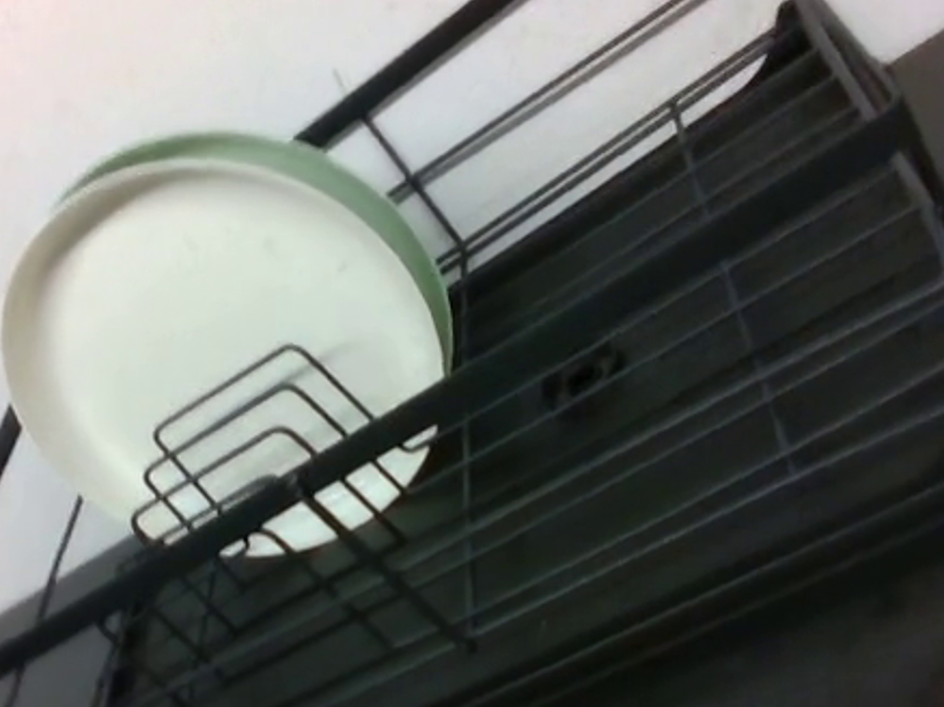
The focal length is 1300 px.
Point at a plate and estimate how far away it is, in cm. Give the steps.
Position in the image: (223, 305)
Endpoints: (21, 422), (387, 202)
Apparent span = sqrt((387 - 21)**2 + (422 - 202)**2) = 427 px
Actual span ~ 19.3 cm
Depth = focal length * actual span / apparent span = 1300 * 19.3 / 427 = 58.8 cm
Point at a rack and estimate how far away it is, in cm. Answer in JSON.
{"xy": [746, 361], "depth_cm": 51.8}
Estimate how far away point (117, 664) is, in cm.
66.5
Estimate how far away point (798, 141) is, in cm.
57.7
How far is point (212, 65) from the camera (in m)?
0.664
